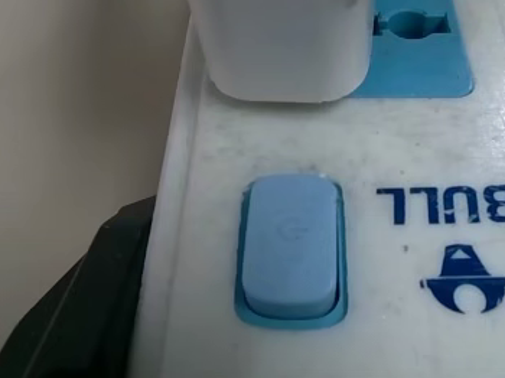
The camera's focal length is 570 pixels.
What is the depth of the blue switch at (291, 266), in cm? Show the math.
True size ≈ 1.9 cm
Opposite edges: (291, 173), (291, 328)
Size in pixels = 328 - 173 = 155 px
Depth = focal length · true size / size in pixels = 570 · 1.9 / 155 = 7.0 cm
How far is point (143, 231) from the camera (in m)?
0.081
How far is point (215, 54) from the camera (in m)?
0.075
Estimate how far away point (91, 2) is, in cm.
14.4
